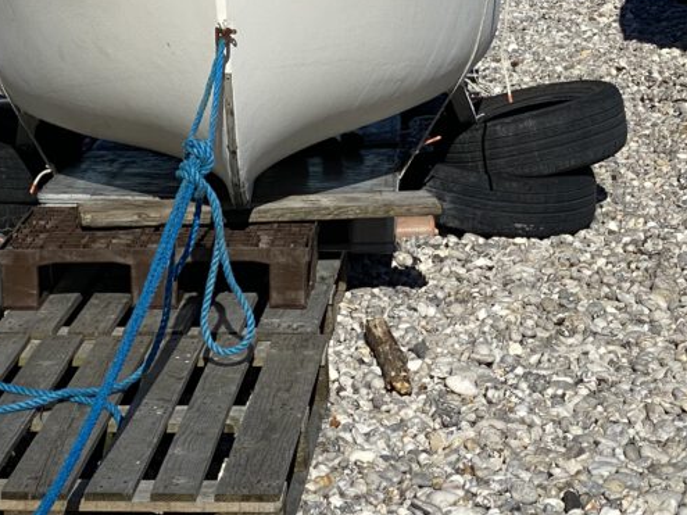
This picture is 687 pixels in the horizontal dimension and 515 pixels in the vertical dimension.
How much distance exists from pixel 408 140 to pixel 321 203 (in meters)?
1.54

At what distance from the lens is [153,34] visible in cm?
584

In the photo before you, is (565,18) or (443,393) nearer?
(443,393)

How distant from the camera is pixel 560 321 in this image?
21.1ft

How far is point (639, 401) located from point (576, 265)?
4.99ft

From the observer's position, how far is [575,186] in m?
7.41

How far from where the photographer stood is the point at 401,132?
802 cm

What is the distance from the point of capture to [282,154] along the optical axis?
6.43 m

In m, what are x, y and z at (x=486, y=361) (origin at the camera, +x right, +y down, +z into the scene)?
(0.56, 0.41, 6.07)

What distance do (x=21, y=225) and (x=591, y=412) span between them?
2.51 metres

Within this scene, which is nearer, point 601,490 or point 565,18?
point 601,490

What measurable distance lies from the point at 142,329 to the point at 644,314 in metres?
2.09

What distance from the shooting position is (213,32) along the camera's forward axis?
5715 mm

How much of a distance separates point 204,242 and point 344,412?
1.11 metres

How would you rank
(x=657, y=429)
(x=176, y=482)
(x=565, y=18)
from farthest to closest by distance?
(x=565, y=18) > (x=657, y=429) > (x=176, y=482)

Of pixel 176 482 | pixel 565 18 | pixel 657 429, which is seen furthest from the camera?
pixel 565 18

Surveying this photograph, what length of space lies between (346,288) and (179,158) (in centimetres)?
92

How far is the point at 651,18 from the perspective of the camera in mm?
12812

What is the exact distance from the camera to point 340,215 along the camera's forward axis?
6.42 metres

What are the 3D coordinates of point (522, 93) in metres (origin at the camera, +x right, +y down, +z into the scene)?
(0.93, -0.85, 8.01)

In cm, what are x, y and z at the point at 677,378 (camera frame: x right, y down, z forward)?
(127, 46, 586)

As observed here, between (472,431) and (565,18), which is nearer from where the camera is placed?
(472,431)

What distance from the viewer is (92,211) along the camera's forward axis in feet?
21.0
